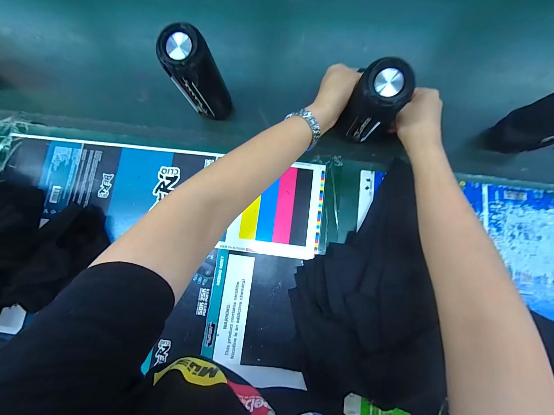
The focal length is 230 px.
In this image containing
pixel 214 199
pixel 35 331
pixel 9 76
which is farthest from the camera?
pixel 9 76

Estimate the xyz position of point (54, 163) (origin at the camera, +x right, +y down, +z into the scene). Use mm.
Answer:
(-380, -76, 399)

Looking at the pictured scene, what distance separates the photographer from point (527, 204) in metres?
0.364

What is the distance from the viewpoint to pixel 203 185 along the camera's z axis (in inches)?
9.43

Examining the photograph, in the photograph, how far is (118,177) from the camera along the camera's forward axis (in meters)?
0.400

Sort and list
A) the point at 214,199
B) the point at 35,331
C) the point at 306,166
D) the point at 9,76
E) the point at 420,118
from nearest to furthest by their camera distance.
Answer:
the point at 35,331, the point at 214,199, the point at 420,118, the point at 306,166, the point at 9,76

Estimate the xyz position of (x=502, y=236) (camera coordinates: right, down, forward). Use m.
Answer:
(0.346, 0.045, 0.360)

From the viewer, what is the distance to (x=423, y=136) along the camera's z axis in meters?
0.305

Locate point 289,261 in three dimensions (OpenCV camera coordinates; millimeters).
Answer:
(19, 85, 365)

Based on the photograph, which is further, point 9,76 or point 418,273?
point 9,76

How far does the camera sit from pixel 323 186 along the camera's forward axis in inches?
15.01

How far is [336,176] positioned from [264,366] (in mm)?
308

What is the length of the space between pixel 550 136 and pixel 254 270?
454mm

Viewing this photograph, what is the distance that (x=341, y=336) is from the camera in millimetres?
318

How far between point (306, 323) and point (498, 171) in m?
0.401

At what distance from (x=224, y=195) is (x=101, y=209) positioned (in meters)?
0.273

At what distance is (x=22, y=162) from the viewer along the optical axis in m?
0.406

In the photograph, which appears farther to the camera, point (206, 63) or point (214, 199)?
point (206, 63)

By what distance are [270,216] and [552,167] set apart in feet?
1.491

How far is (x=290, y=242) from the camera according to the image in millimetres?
370

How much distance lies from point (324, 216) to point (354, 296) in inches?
4.94

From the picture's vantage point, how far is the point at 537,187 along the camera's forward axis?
1.200 feet
